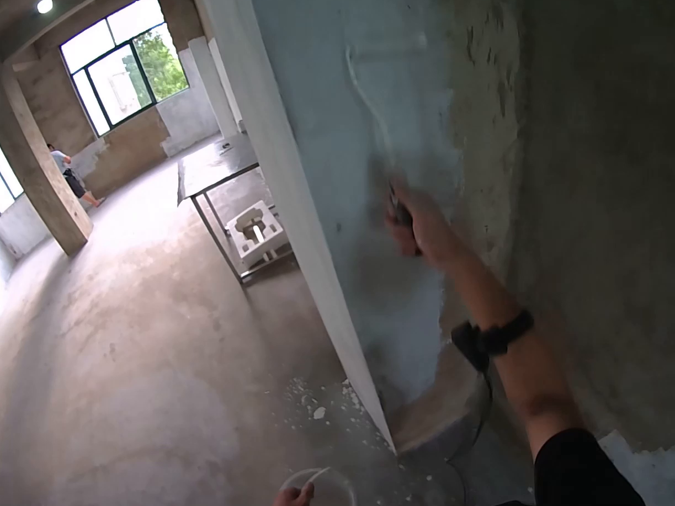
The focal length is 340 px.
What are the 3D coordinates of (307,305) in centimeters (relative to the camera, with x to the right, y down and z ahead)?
(-19.4, 33.3, 215.8)

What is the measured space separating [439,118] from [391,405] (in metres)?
0.829

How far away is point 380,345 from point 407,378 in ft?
0.756

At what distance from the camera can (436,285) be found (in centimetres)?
67.8

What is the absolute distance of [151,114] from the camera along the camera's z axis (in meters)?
5.406

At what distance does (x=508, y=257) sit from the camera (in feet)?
2.563

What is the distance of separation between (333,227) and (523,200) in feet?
1.471

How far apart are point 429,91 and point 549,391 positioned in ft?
1.423

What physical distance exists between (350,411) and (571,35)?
175.5 cm

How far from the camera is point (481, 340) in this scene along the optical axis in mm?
406

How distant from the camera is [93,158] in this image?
5295 mm

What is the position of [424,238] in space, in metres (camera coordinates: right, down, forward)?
(0.103, -0.017, 0.397)

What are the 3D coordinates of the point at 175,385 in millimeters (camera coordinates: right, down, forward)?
(-1068, 848, 1911)

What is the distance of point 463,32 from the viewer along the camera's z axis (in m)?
0.398

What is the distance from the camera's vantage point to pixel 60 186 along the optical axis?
3.555 metres

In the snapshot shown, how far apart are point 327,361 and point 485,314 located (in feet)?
5.374

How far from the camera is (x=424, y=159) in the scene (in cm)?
50.6

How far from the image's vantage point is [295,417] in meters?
1.666
